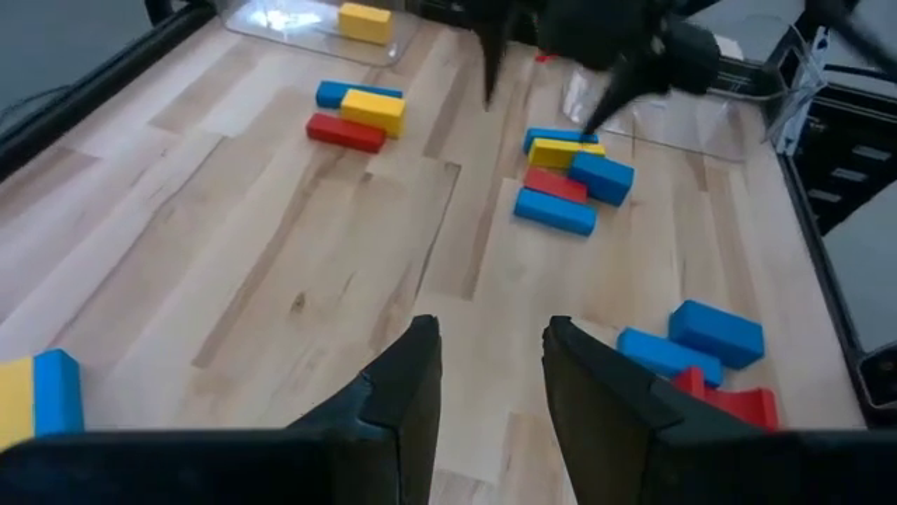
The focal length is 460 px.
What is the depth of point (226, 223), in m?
0.38
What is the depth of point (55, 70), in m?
1.77
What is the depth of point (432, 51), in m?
0.59
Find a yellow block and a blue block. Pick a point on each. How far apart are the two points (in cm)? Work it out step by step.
Yellow block: at (372, 110), depth: about 45.4 cm
Blue block: at (711, 330), depth: about 34.6 cm
Difference across the image: about 34.5 cm
Depth difference = 45.4 - 34.6 = 10.8 cm
Straight-line distance = sqrt(difference across the image^2 + depth difference^2) = sqrt(34.5^2 + 10.8^2) = 36.2 cm
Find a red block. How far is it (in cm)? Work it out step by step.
Position in the image: (328, 128)
Edge pixels: (308, 124), (382, 142)
Apparent size = sqrt((382 - 308)^2 + (142 - 124)^2) = 76 px
Physical size: about 7.7 cm
Distance = focal length * physical size / apparent size = 460 * 7.7 / 76 = 46.6 cm
